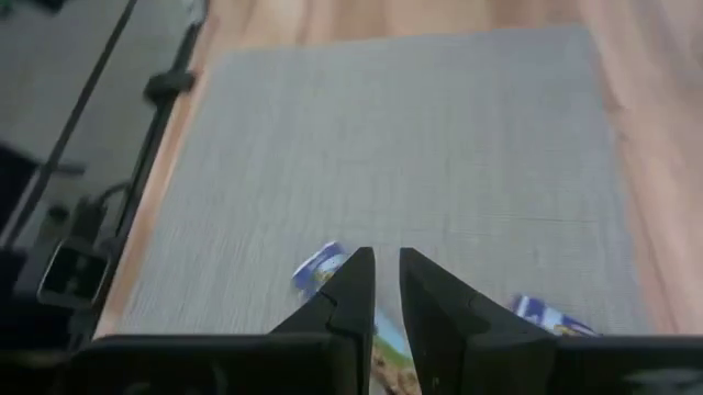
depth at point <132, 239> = 0.319m
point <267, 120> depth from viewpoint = 0.351m
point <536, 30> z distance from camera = 0.329m
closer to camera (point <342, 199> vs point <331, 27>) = point <342, 199>
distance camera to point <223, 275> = 0.284m
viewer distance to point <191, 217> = 0.317m
